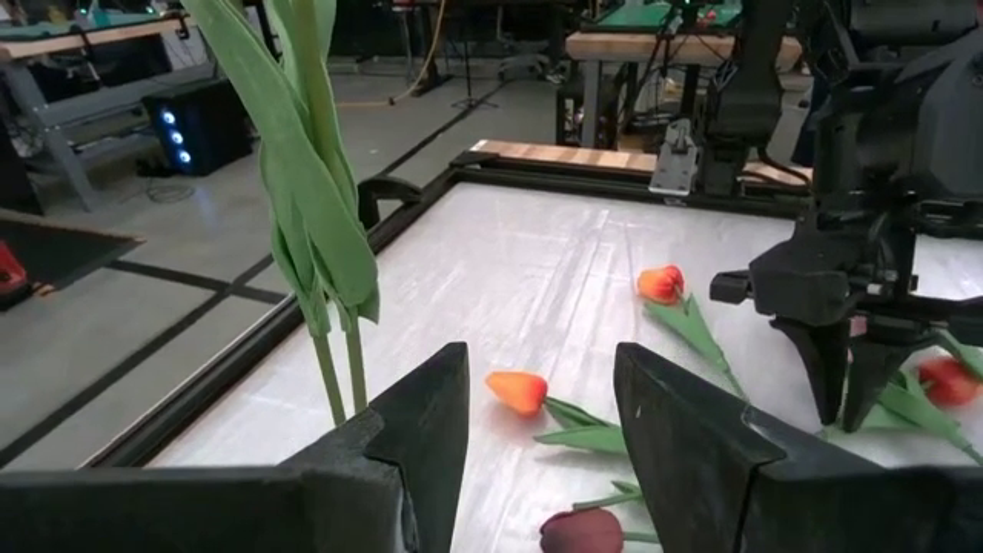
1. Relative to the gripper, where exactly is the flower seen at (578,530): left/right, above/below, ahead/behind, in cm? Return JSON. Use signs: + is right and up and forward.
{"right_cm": 3.5, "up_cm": -16.9, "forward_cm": 11.5}
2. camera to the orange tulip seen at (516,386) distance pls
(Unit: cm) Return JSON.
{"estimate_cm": 36.6}
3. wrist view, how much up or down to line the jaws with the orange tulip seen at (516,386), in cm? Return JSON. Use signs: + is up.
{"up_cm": -14.2}
